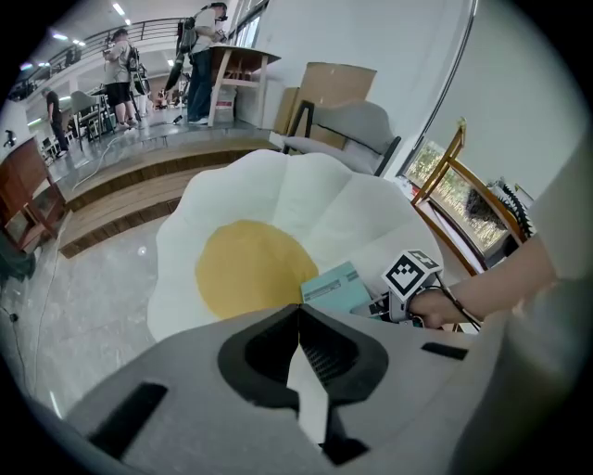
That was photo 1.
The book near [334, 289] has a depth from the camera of 35 centimetres.
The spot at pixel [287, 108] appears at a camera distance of 102 centimetres.
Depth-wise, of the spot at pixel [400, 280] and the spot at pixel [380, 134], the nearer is the spot at pixel [400, 280].
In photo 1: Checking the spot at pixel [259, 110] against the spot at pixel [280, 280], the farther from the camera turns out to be the spot at pixel [259, 110].
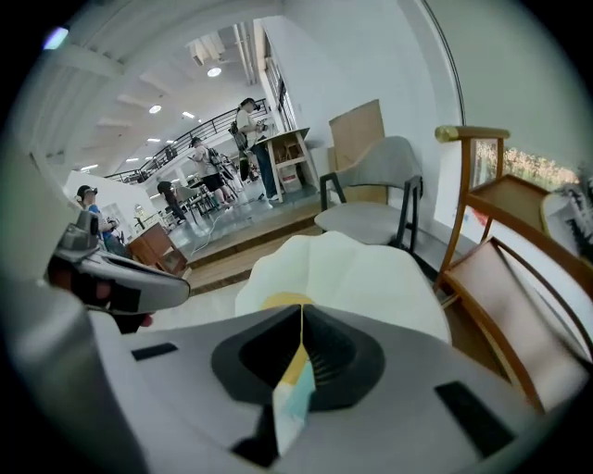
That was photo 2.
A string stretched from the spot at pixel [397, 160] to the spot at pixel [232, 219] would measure 191 centimetres.
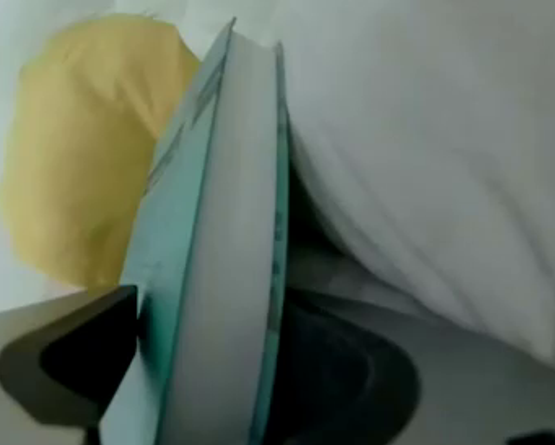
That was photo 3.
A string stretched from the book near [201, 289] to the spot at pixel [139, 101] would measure 23 centimetres.
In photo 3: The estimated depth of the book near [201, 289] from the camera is 7 centimetres.
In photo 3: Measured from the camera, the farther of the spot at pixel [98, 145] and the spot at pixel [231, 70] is the spot at pixel [98, 145].
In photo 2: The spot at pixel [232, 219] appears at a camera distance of 180 centimetres.
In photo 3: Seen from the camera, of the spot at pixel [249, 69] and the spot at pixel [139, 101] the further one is the spot at pixel [139, 101].
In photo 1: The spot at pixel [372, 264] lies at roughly 37 centimetres from the camera.
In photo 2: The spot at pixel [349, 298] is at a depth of 43 centimetres.
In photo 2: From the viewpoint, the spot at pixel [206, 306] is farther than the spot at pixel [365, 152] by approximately 29 centimetres.
